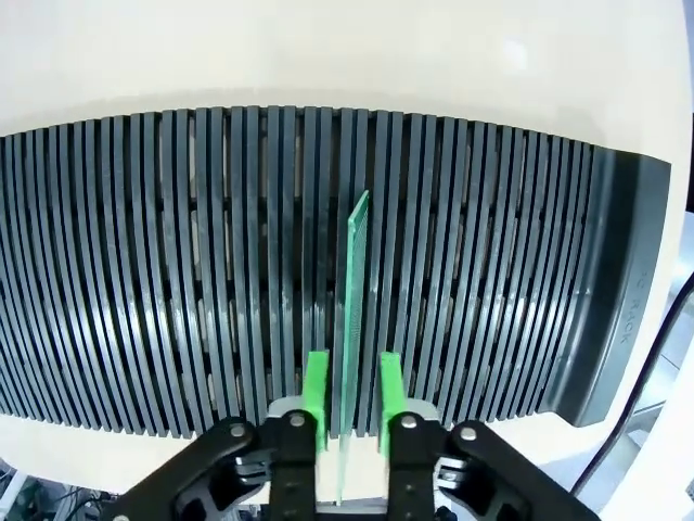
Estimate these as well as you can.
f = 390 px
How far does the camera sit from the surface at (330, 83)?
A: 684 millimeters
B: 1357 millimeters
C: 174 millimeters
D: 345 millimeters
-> C
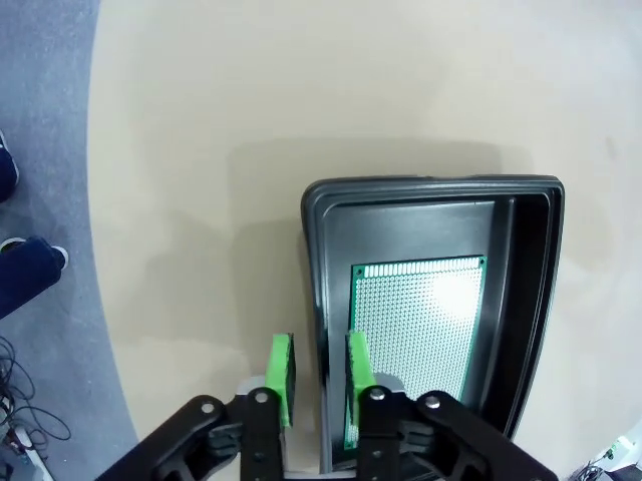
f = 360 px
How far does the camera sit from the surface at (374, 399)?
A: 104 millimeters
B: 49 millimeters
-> A
